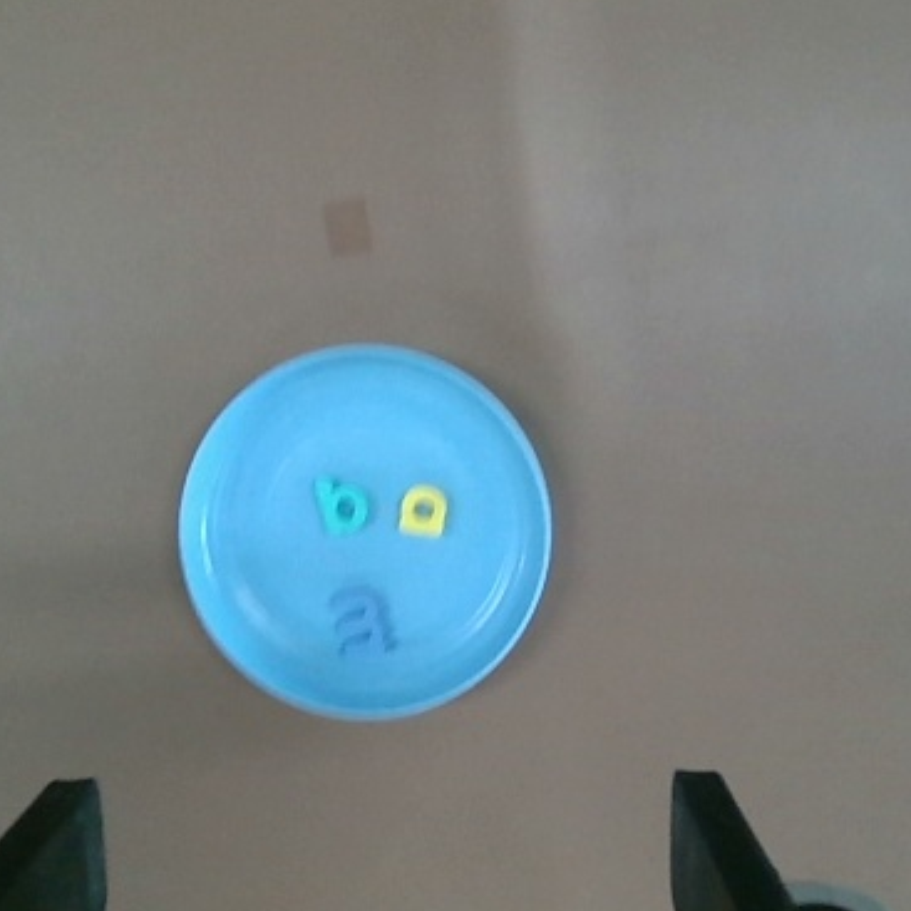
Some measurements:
Relative to where the hand is now, is the blue plate at column 363, row 505 left or right?
Answer: Left
how far do I still have to push forward to be even with the blue plate at column 363, row 505
(Unit: millimeters)
Answer: ~360 millimeters
